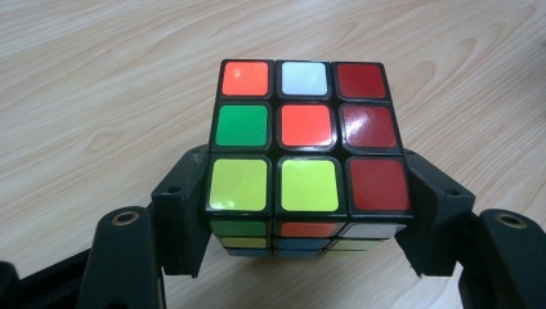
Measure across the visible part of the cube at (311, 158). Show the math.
Real span ≈ 5.8 cm
Endpoints: (209, 158), (403, 158)
Apparent span = 403 - 209 = 194 px
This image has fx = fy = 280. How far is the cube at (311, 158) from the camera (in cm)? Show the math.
Depth = focal length × real span / apparent span = 280 × 5.8 / 194 = 8.4 cm
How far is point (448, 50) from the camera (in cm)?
20.9
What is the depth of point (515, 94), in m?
0.19
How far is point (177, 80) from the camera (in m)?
0.19
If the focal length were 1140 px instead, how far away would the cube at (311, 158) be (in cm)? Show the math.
Depth = focal length × real span / apparent span = 1140 × 5.8 / 194 = 34.1 cm
